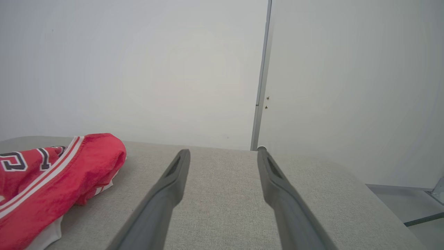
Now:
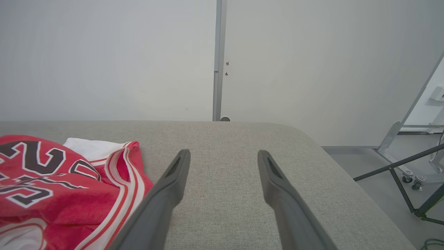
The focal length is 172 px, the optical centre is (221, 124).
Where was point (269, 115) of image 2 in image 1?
[306, 148]
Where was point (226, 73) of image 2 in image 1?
[266, 107]
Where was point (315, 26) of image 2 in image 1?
[354, 65]
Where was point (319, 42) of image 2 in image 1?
[359, 79]
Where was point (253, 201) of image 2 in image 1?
hidden
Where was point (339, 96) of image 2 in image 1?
[383, 131]
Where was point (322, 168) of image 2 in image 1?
[369, 207]
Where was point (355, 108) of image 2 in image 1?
[403, 145]
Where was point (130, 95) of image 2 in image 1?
[180, 122]
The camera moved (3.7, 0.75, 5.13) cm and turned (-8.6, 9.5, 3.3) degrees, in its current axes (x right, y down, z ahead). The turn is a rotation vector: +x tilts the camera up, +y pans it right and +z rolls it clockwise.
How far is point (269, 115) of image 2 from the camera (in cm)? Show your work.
Match in image 1: (306, 148)
Lens distortion: small
With the camera's turn undone = (306, 148) rotated by (8.6, -9.5, -3.3) degrees = (273, 118)
Disparity in x = 273 − 269 = 4 px, too small to triangulate
Estimated depth ≈ 80.9 cm
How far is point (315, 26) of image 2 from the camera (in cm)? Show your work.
Match in image 1: (354, 65)
Lens distortion: too large to triangulate
Estimated depth ≈ 61.7 cm
